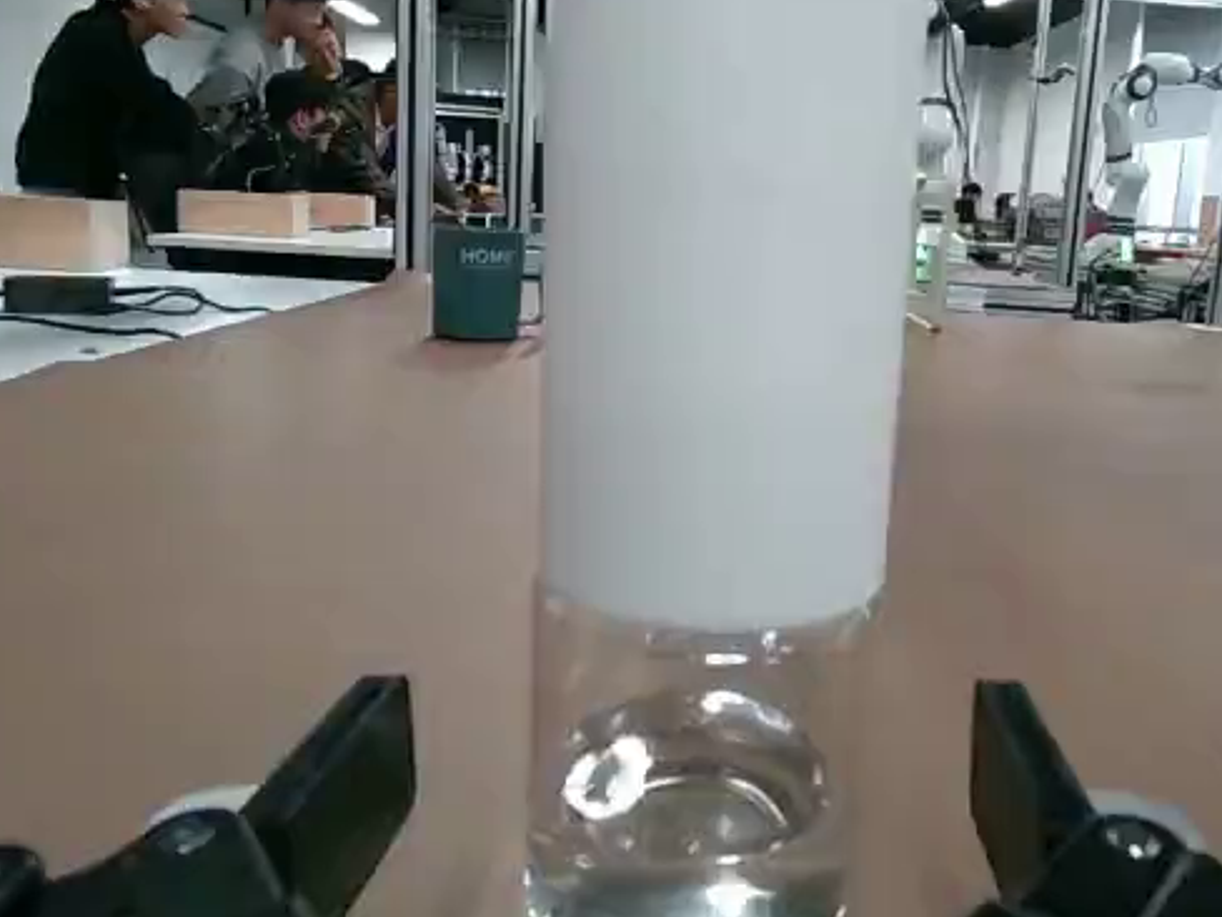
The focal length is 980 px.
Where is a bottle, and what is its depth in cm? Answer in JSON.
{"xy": [737, 6], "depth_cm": 13.0}
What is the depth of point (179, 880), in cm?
9.0
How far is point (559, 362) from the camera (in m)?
0.151
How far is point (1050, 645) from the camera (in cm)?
32.1
